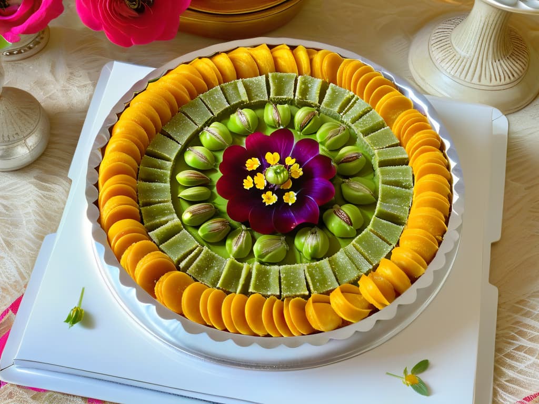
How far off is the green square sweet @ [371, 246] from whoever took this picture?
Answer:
607 millimetres
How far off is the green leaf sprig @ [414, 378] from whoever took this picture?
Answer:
590 millimetres
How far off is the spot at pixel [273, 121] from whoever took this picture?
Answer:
667 millimetres
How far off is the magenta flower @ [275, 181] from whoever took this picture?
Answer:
619 millimetres
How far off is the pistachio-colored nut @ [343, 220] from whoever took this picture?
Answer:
617 millimetres
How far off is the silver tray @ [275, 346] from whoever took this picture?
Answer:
567 millimetres
